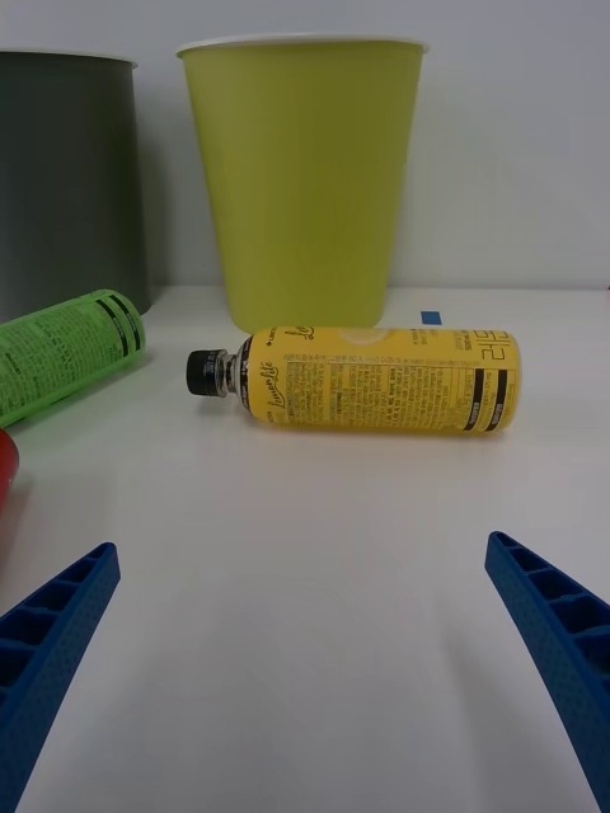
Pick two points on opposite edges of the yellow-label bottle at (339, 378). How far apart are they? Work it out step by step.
Physical size ~ 20.5 cm
Opposite edges: (187, 374), (519, 384)
Size in pixels = sqrt((519 - 187)**2 + (384 - 374)**2) = 332 px
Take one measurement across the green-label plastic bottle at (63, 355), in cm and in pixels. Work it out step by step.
Physical size ~ 6.3 cm
Opposite edges: (43, 310), (79, 391)
Size in pixels = sqrt((79 - 43)**2 + (391 - 310)**2) = 89 px
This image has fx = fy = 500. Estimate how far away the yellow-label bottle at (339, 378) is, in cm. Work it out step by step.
Depth = focal length * physical size / size in pixels = 500 * 20.5 / 332 = 30.9 cm
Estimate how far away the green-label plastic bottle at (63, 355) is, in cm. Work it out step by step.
Depth = focal length * physical size / size in pixels = 500 * 6.3 / 89 = 35.4 cm
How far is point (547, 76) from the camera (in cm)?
48.6
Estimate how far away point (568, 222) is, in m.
0.55
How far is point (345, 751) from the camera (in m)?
0.16
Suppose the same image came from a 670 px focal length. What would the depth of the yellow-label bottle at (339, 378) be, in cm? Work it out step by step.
Depth = focal length * physical size / size in pixels = 670 * 20.5 / 332 = 41.4 cm
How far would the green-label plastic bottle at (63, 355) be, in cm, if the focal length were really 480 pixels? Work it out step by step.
Depth = focal length * physical size / size in pixels = 480 * 6.3 / 89 = 34.0 cm
